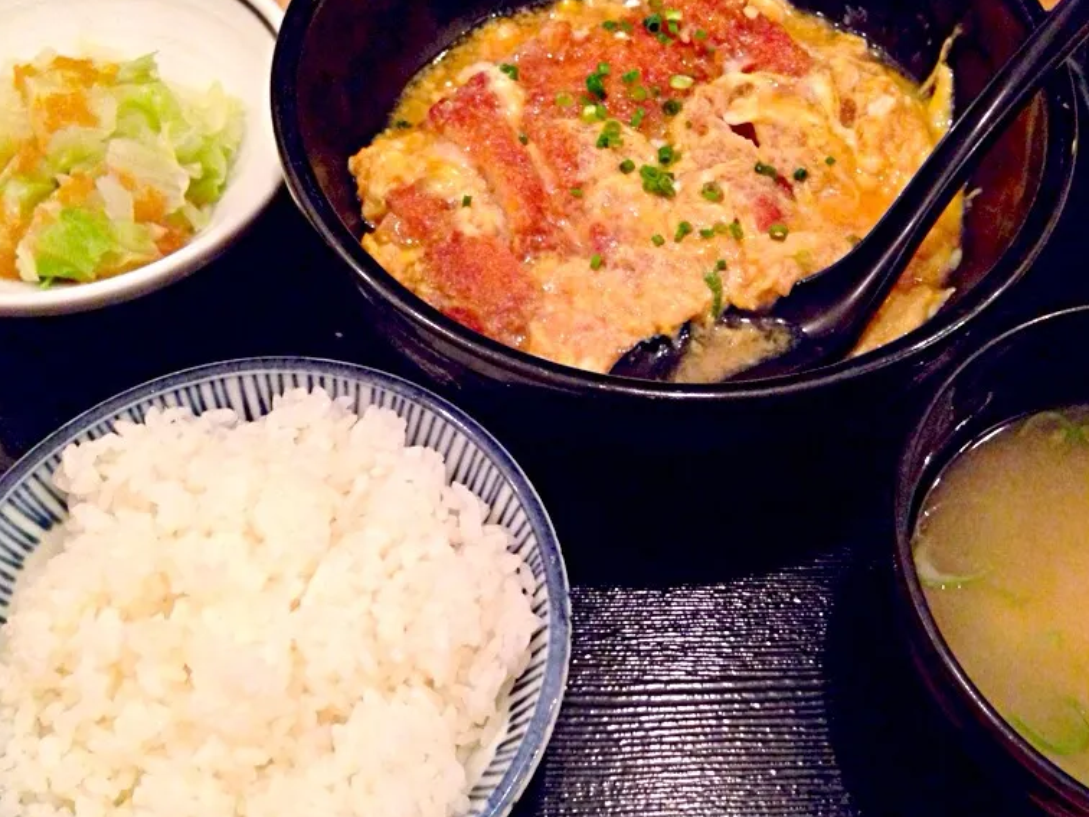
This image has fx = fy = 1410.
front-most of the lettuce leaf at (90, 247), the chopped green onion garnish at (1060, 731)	the chopped green onion garnish
